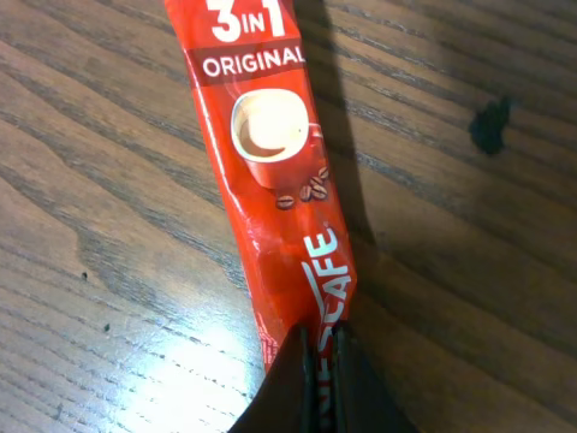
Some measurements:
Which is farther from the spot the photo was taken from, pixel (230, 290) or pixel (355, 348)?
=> pixel (230, 290)
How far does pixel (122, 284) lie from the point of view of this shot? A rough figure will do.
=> 11cm
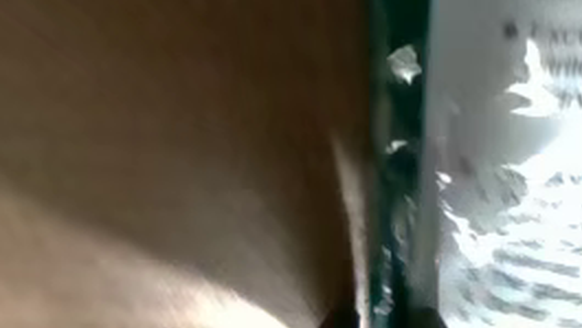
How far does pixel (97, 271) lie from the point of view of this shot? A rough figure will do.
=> 9cm
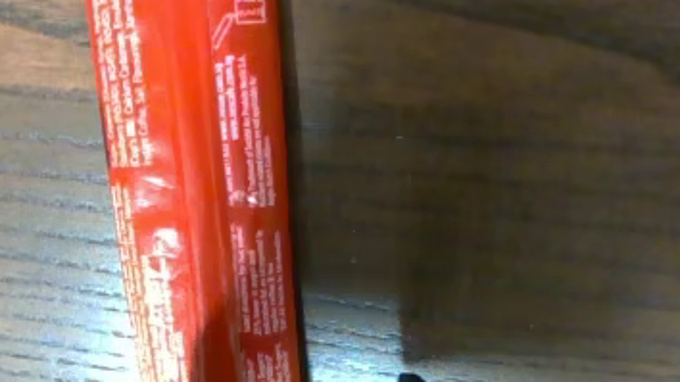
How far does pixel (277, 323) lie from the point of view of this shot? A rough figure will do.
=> 10cm
